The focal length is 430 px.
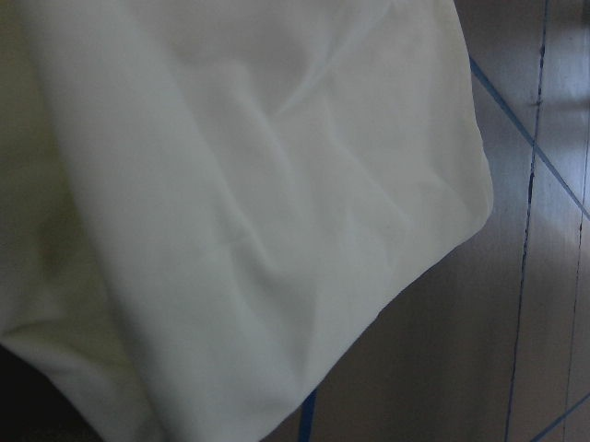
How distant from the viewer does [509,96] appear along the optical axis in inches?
18.28

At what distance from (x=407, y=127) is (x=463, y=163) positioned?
0.312 feet

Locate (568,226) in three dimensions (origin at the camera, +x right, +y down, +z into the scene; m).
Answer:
(0.465, 0.004, 0.729)

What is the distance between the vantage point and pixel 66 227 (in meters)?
0.144

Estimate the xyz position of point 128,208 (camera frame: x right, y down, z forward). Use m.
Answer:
(-0.059, -0.005, 0.150)

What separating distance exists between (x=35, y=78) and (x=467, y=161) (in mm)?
341

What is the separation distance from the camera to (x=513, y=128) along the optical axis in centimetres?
47.9

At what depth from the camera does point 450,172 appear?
0.360 metres

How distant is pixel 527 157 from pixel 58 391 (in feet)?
1.791

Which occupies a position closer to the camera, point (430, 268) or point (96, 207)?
point (96, 207)

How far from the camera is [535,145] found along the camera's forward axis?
1.793 feet

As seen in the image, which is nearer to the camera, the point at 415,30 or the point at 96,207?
the point at 96,207

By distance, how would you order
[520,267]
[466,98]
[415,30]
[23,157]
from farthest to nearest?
[520,267]
[466,98]
[415,30]
[23,157]

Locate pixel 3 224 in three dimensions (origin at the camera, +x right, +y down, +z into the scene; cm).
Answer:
(-8.9, 0.0, 13.0)

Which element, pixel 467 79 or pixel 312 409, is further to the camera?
pixel 467 79

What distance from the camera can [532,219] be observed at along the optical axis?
559mm

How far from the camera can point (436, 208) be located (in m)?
0.343

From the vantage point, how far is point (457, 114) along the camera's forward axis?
1.188 ft

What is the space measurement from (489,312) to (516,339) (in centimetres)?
12.1

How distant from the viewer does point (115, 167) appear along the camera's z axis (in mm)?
147

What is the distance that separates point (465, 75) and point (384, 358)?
0.246 meters

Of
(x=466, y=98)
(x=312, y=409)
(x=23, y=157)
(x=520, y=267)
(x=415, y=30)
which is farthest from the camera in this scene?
(x=520, y=267)
